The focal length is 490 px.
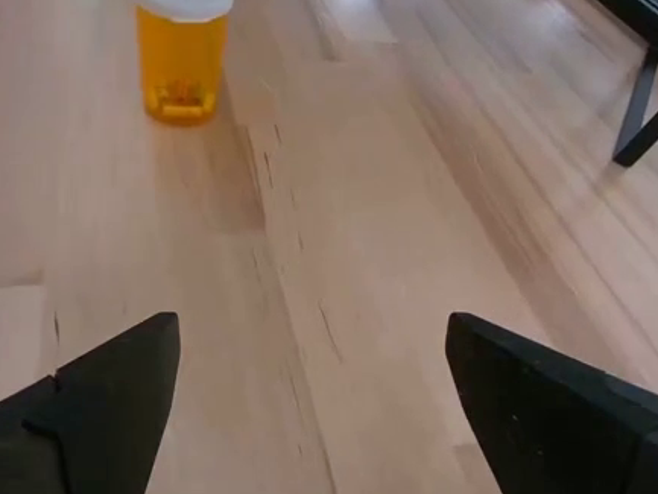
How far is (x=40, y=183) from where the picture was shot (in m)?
0.203

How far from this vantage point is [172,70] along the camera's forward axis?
0.733 ft

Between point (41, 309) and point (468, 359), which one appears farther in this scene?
point (41, 309)

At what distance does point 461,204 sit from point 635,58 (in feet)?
0.943

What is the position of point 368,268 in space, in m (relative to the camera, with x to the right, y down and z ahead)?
(0.017, 0.009, 0.223)

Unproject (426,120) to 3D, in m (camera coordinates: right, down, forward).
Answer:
(0.058, -0.077, 0.306)

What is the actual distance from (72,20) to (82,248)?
0.177 m

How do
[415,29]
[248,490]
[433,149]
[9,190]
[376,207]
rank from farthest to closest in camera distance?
[415,29] > [433,149] > [376,207] > [9,190] > [248,490]

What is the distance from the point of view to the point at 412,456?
175mm

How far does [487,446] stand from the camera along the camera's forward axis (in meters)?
0.095

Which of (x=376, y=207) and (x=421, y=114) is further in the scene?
(x=421, y=114)

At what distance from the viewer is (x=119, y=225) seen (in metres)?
0.201

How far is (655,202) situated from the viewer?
310mm

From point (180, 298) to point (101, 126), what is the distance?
0.108 meters

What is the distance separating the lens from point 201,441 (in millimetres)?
158

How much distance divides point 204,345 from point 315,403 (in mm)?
45

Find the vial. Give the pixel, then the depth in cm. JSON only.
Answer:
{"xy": [183, 46], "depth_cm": 21.3}

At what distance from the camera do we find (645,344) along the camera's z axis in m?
0.237
